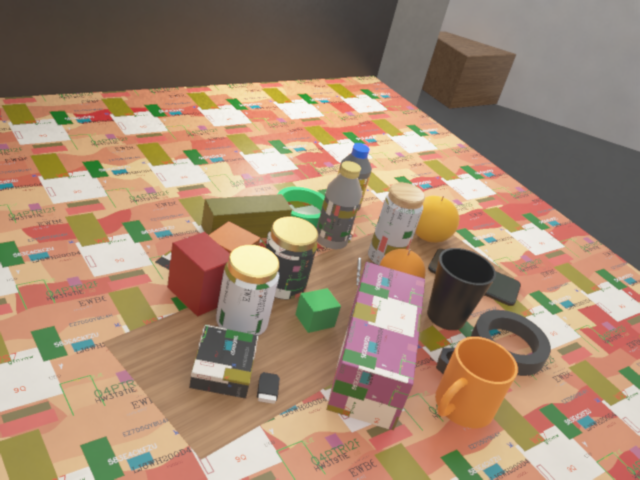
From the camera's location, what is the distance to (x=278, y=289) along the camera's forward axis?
98.1 cm

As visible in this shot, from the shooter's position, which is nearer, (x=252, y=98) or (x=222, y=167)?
(x=222, y=167)

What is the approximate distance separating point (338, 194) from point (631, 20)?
3.26m

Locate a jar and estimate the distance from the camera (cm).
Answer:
(248, 290), 86.2 cm

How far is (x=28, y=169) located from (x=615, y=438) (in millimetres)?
961

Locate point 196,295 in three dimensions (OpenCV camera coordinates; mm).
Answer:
(-163, 73, 915)

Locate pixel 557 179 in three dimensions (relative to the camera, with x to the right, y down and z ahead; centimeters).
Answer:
(118.2, -30.1, 345.9)

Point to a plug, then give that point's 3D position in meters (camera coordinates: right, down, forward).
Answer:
(268,387), at (-0.062, 0.179, 0.842)

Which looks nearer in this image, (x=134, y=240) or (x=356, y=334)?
(x=356, y=334)

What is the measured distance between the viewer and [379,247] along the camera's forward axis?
109.2 centimetres

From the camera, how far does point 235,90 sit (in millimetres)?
1535

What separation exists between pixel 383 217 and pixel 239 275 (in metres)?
0.30

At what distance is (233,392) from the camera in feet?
2.72

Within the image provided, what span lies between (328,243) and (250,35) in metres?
0.62

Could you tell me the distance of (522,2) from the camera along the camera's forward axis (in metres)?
3.80

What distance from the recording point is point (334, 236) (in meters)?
1.11

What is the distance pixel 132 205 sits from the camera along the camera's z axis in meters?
1.10

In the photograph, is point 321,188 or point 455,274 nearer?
point 455,274

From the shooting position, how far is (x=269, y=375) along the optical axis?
858 mm
